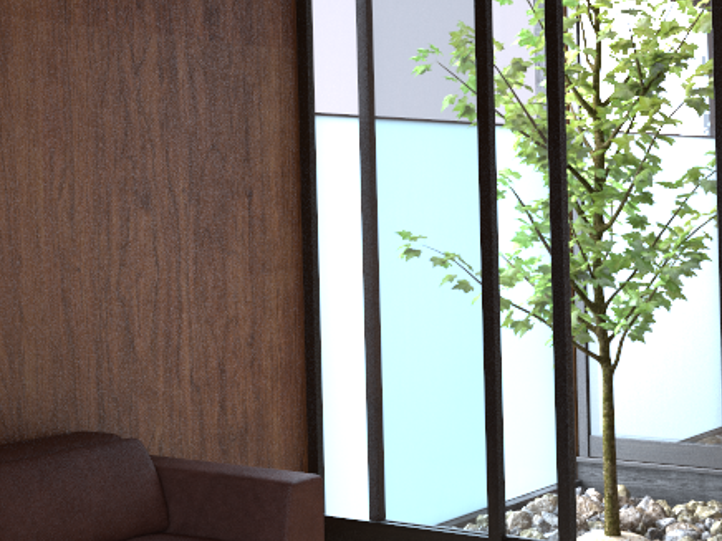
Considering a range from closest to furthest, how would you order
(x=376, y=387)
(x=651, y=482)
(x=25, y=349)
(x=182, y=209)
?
(x=25, y=349), (x=182, y=209), (x=376, y=387), (x=651, y=482)

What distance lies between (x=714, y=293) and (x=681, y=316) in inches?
7.3

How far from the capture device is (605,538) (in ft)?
18.8

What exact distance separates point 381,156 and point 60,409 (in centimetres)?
146

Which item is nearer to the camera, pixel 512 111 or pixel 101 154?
pixel 101 154

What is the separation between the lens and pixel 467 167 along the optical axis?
484cm

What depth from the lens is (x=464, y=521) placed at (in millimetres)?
4916

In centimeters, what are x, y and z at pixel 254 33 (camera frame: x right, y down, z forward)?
(-37, -81, 499)

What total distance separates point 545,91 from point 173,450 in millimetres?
1648

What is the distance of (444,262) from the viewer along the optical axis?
4.91 metres

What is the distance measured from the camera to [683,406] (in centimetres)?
668

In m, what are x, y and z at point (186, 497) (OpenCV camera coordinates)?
(-0.49, 0.63, 4.07)

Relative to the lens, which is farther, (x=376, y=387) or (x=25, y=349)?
(x=376, y=387)

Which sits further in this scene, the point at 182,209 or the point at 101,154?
the point at 182,209

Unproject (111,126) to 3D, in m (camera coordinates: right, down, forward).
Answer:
(-0.76, -0.44, 4.43)

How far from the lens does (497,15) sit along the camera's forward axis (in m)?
4.80

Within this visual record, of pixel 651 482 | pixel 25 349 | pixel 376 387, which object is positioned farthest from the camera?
pixel 651 482

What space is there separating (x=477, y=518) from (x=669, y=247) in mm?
1567

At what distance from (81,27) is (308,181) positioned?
45.7 inches

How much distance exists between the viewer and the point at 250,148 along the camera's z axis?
4.98 m

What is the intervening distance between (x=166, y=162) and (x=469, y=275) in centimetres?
106

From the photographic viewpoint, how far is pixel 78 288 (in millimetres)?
4317

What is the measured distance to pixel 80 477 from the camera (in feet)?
12.8
